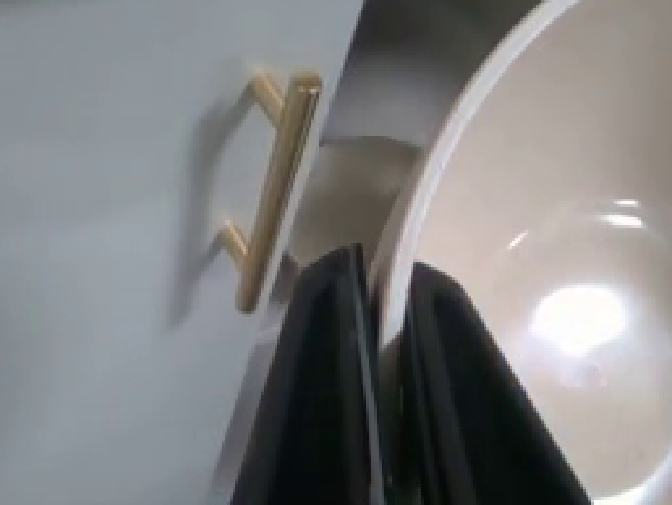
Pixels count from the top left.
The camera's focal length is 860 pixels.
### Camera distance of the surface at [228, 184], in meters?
Approximately 0.374 meters.

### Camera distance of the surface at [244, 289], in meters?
Approximately 0.404 meters.

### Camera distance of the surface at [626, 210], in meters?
Approximately 0.162 meters.

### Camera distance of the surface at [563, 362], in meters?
Approximately 0.161 meters.

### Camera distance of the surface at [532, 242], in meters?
Approximately 0.157 meters.

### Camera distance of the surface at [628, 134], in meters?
Approximately 0.154 meters.

